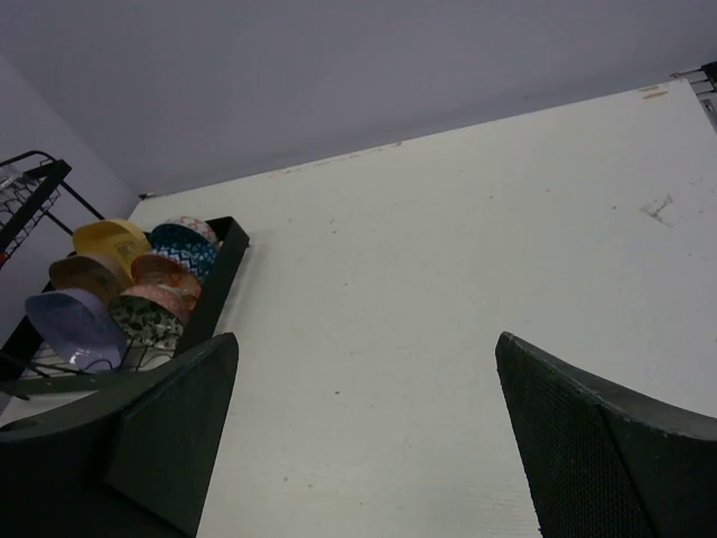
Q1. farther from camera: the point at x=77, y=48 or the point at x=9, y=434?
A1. the point at x=77, y=48

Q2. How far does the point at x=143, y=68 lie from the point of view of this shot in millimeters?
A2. about 798 mm

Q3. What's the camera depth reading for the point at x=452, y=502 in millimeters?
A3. about 409 mm

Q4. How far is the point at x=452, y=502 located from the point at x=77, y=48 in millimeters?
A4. about 945 mm

